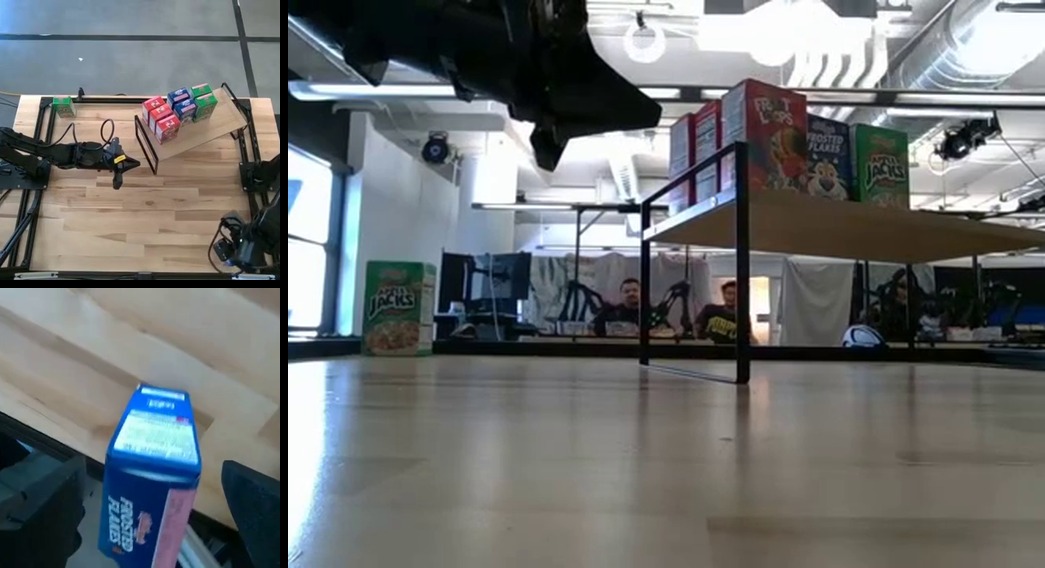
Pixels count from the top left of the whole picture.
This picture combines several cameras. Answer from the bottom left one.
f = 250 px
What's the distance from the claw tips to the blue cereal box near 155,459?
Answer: About 0.005 m.
